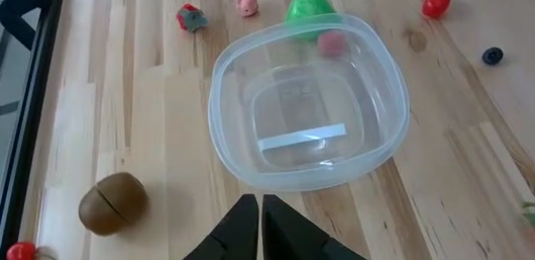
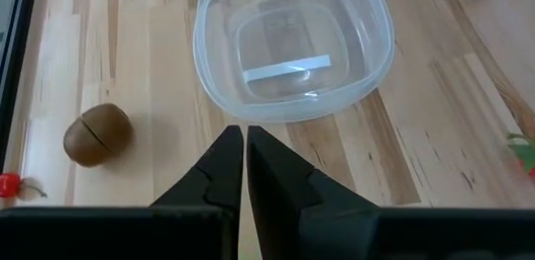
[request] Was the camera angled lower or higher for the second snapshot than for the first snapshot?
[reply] lower
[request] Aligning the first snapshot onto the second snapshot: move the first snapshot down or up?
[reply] up
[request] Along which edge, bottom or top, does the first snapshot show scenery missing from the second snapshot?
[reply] top
